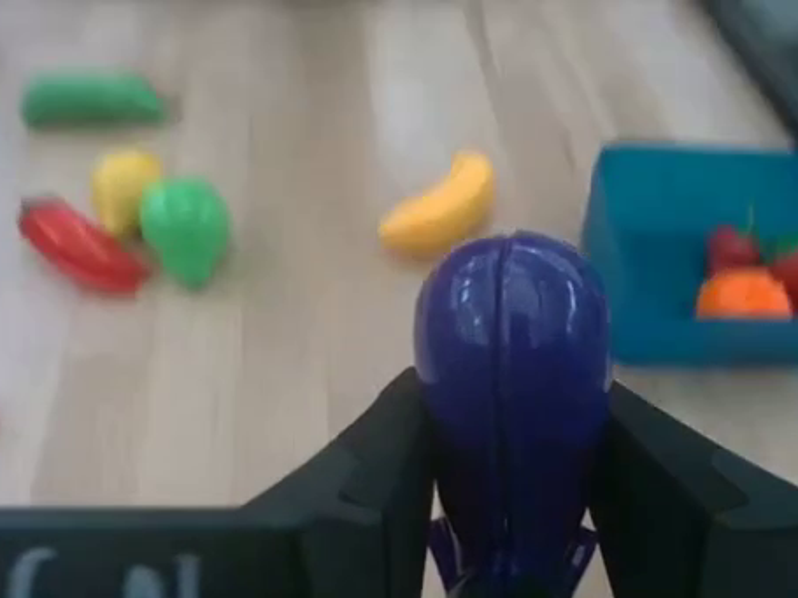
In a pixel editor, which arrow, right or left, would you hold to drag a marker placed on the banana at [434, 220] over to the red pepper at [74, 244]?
left
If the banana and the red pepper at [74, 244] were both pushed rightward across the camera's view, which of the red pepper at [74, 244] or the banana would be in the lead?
the banana
